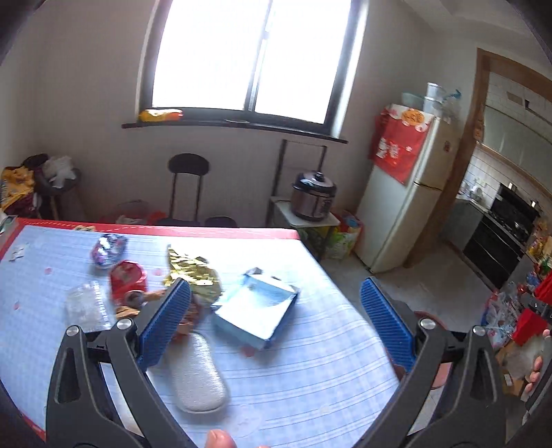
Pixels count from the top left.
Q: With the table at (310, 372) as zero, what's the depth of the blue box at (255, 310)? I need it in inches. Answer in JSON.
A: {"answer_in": 2.9}
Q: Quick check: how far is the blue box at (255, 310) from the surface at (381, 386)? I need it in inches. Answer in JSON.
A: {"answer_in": 11.2}
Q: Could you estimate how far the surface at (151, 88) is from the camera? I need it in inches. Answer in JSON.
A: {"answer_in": 36.8}
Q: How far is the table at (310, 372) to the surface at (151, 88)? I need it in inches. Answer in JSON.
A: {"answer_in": 58.7}
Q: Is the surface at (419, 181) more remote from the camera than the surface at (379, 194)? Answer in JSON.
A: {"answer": false}
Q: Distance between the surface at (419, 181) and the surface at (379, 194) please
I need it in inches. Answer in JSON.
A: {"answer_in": 15.4}
